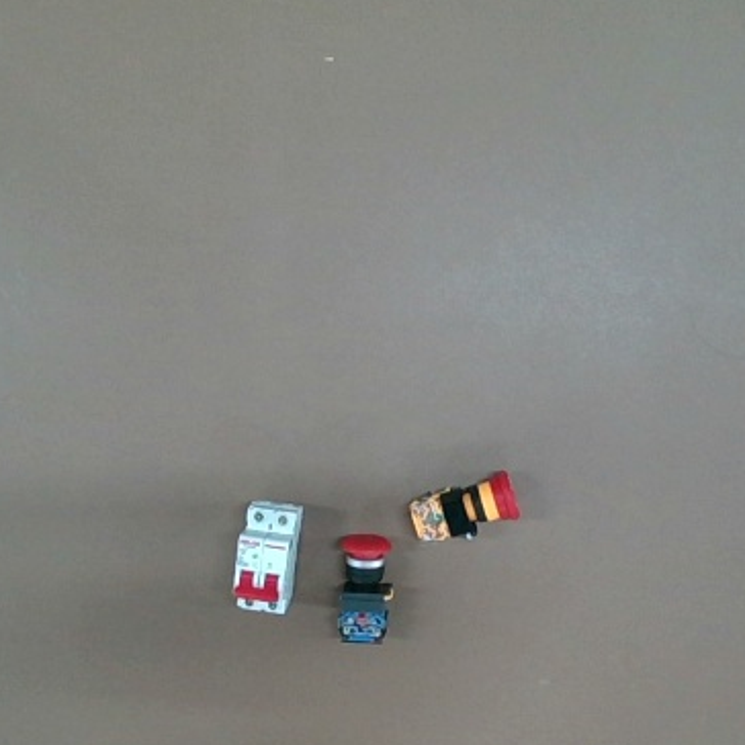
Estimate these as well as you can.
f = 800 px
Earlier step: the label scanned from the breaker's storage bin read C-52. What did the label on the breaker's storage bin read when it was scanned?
The storage bin label read C-52.
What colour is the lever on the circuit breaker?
red
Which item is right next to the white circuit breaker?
the push button with the blue base
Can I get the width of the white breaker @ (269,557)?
4.1 cm or so.
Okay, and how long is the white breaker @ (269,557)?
I make the white breaker @ (269,557) about 7.9 cm.
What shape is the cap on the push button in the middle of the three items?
It is a rounded, mushroom-like dome.
